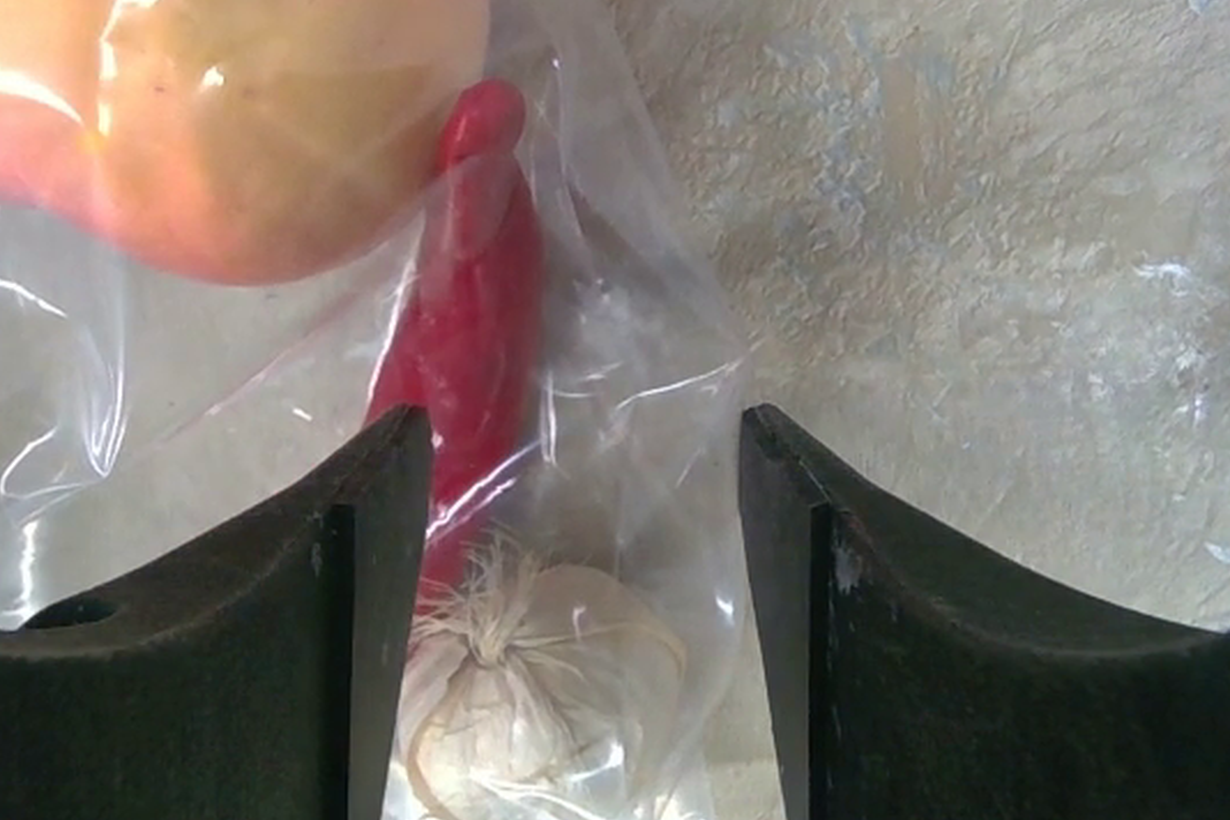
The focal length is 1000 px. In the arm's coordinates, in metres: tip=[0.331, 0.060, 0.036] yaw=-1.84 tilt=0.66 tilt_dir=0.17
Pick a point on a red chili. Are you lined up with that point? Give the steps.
Red chili: at (461, 353)
Spot straight below the gripper: (624, 375)
Gap right in the image ≈ -0.022 m
Gap up in the image ≈ 0.007 m
Image right, in the arm's axes = (cos(yaw), sin(yaw)) = (cos(-1.84), sin(-1.84)) = (-0.266, -0.964)
Image up, in the arm's axes = (-sin(yaw), cos(yaw)) = (0.964, -0.266)
Move = gap right × image right + gap up × image up = -0.022 × (-0.266, -0.964) + 0.007 × (0.964, -0.266) = (0.013, 0.019) m
Target = tip + move = (0.331, 0.060) + (0.013, 0.019) = (0.344, 0.079) m
Distance to move = √(0.013² + 0.019²) = 0.023 m
Lined up (within 0.02 m)? 0.023 ≥ 0.02, so no
